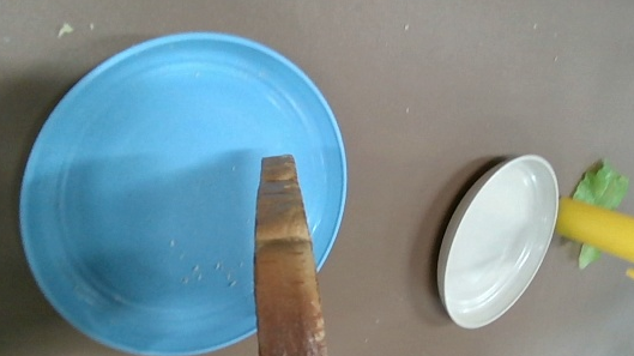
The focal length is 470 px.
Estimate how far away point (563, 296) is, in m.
0.73
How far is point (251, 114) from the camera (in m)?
0.30
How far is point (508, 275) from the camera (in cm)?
56.7
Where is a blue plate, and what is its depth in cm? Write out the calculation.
Location: (139, 187)
Edges: (60, 313), (301, 72)
Size in pixels = √((301 - 60)² + (313 - 72)²) = 341 px
Physical size ≈ 19.7 cm
Depth = focal length × physical size / size in pixels = 470 × 19.7 / 341 = 27.2 cm
